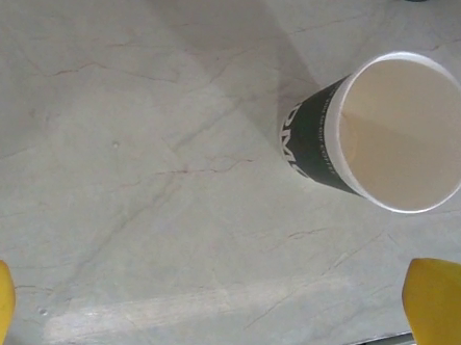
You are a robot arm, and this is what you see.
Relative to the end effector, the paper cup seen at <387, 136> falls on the right.
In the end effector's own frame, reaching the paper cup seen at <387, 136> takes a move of 13.0 cm to the right, 6.0 cm down and 18.9 cm forward.
